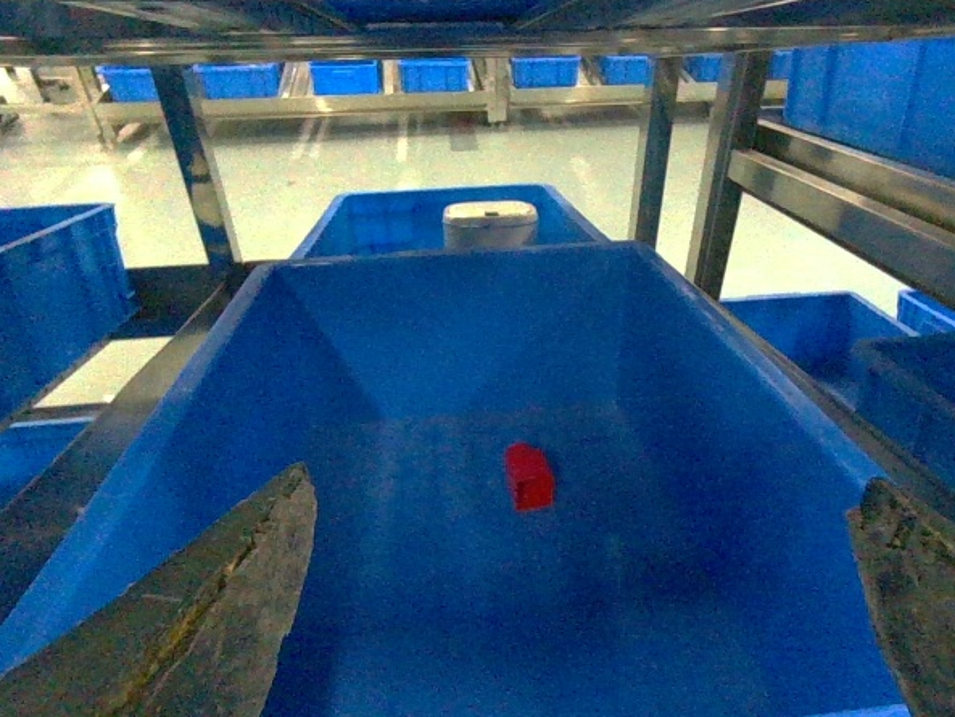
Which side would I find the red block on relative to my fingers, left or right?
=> Left, no doubt.
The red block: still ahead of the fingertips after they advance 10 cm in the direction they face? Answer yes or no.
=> yes
